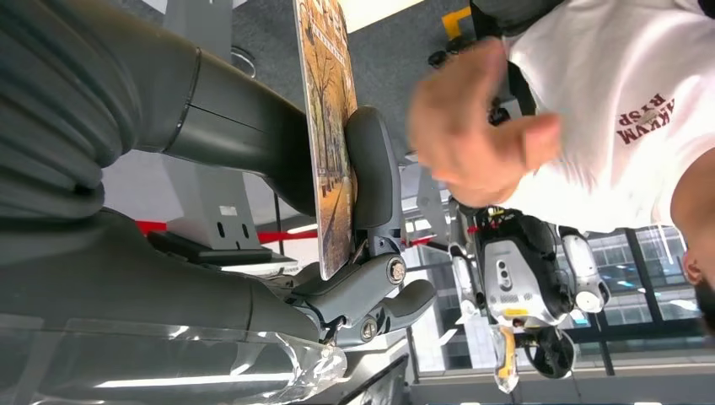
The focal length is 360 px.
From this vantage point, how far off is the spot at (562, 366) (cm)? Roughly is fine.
Approx. 161 centimetres
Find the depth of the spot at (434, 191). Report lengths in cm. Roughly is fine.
Approx. 377 centimetres
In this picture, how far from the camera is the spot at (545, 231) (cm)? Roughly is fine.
Approx. 164 centimetres
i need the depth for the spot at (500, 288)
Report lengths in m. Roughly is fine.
Approx. 1.67 metres
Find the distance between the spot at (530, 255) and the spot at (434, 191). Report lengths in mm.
Approx. 2180 millimetres
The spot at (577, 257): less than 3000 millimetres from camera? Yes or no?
Yes
